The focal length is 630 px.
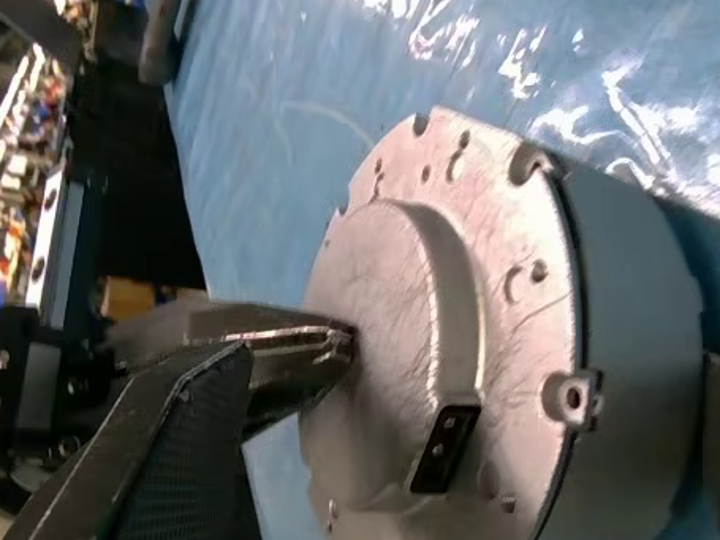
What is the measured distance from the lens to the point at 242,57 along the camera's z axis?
1.367 ft

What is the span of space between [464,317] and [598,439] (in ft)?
0.09

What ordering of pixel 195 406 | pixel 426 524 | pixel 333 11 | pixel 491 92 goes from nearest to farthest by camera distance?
pixel 195 406 → pixel 426 524 → pixel 491 92 → pixel 333 11

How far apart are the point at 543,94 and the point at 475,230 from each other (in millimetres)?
62

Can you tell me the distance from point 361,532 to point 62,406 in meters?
0.07

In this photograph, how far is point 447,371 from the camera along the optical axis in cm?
9.5

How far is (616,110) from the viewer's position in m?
0.13

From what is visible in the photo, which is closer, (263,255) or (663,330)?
(663,330)

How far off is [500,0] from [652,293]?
115mm

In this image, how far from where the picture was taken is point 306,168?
0.28 m

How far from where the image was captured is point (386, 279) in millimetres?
114

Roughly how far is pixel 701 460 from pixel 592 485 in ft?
0.07

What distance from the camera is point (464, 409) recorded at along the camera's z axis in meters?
0.09

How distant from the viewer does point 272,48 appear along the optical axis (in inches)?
14.21

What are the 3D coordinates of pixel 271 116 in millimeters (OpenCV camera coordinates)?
(-47, -82, 342)

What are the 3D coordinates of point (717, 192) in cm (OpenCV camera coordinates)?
(6.1, -1.3, 10.2)

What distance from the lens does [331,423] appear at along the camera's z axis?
0.417ft

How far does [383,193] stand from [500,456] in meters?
0.07

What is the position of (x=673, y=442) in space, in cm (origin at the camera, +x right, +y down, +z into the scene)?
(4.4, 2.4, 8.4)

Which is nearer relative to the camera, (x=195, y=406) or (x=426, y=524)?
(x=195, y=406)

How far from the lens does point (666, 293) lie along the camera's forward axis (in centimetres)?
8.6

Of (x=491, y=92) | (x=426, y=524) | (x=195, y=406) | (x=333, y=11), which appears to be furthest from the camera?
(x=333, y=11)

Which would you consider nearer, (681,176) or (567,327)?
(567,327)
